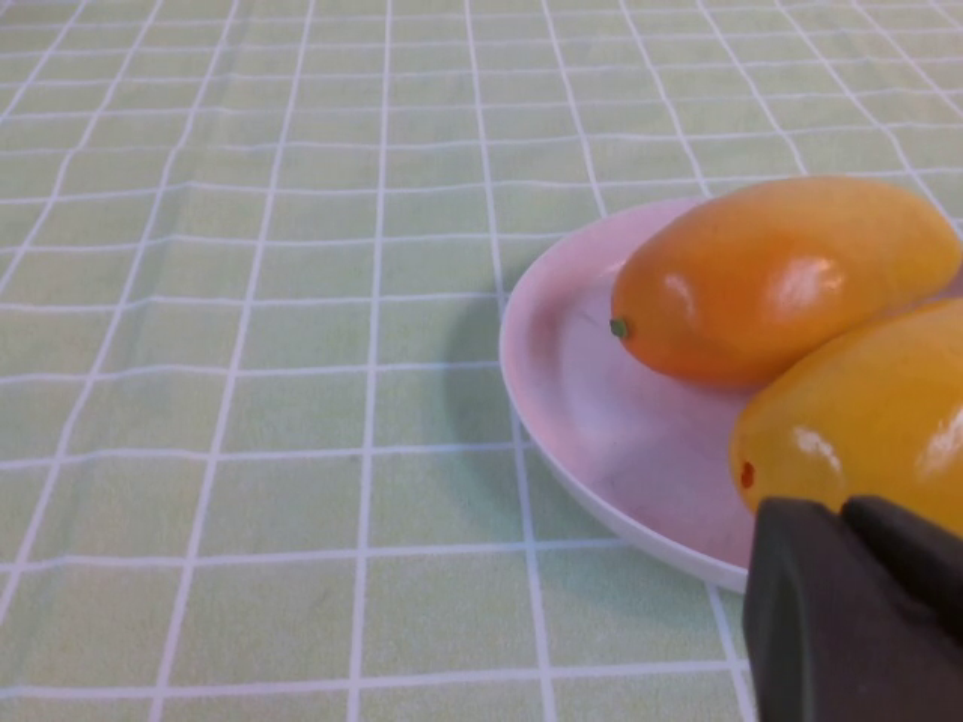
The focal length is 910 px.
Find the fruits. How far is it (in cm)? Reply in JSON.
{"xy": [783, 277], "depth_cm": 26.5}
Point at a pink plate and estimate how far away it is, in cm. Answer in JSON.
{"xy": [580, 408], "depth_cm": 29.2}
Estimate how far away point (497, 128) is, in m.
0.44
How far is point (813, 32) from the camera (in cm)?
50.6
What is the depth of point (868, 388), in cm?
22.7
